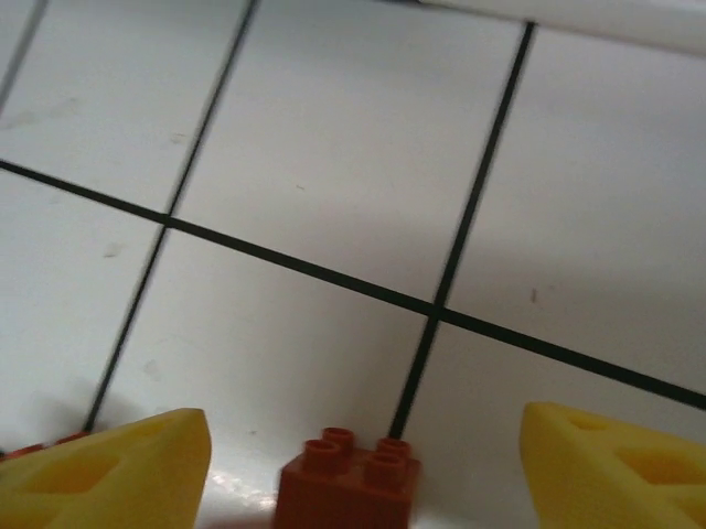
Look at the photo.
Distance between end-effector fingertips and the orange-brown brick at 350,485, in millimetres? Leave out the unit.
17

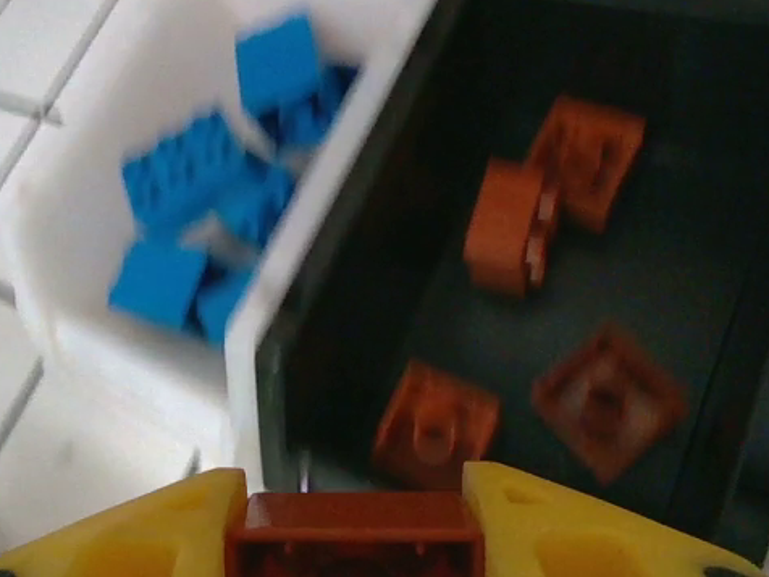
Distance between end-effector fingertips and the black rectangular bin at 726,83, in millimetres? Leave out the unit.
168

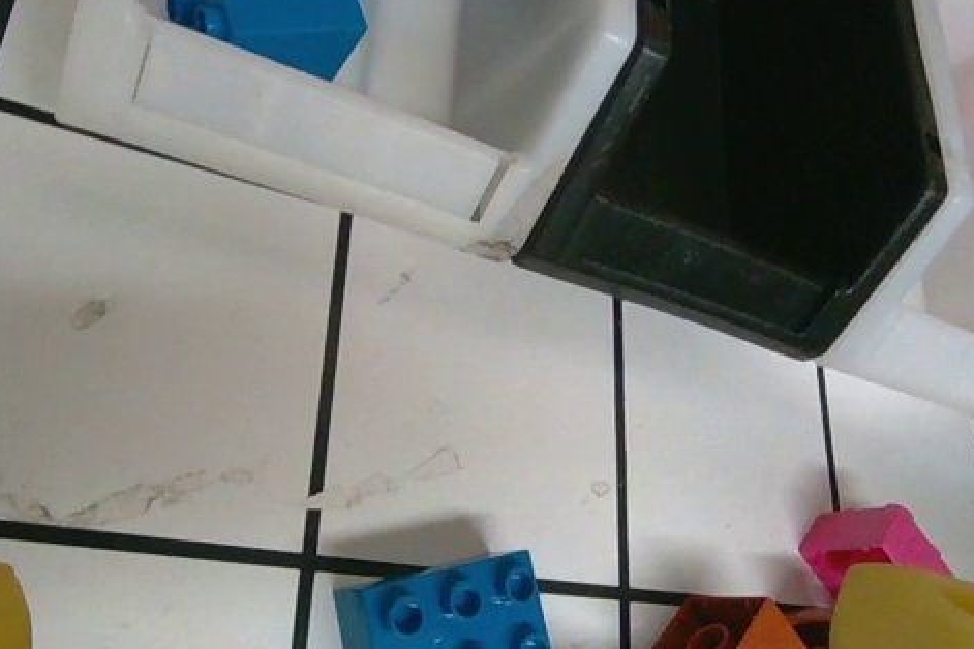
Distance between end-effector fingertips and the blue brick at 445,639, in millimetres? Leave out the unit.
107

